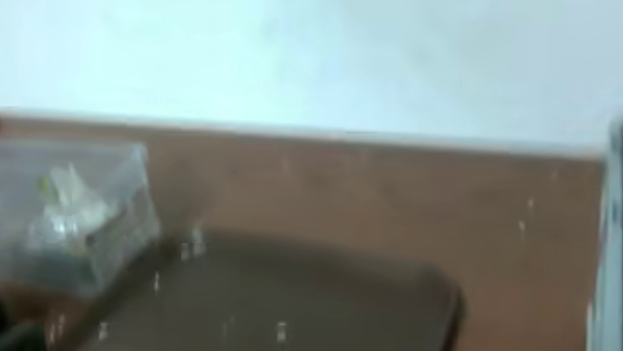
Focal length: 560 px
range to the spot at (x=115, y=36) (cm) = 83
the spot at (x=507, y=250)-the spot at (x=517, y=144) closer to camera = spot at (x=507, y=250)
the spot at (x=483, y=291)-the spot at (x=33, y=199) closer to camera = spot at (x=483, y=291)
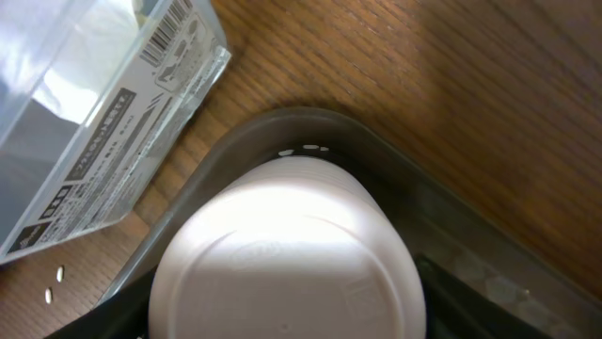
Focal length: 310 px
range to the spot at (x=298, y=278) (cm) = 6
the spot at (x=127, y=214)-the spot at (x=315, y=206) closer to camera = spot at (x=315, y=206)
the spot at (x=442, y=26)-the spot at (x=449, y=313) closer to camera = spot at (x=449, y=313)
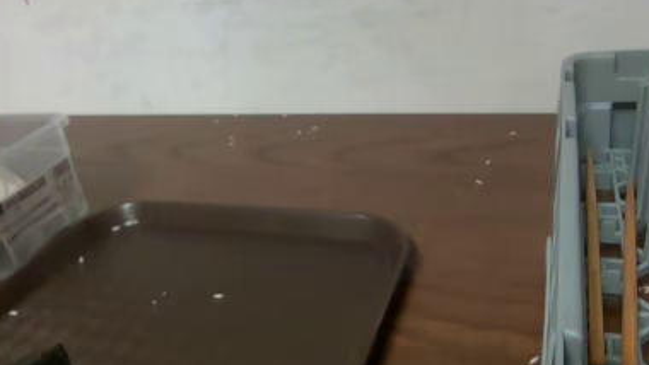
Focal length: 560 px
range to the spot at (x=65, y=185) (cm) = 51
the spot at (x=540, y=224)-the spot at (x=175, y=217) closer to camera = spot at (x=540, y=224)
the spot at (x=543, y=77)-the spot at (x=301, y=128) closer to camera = spot at (x=543, y=77)
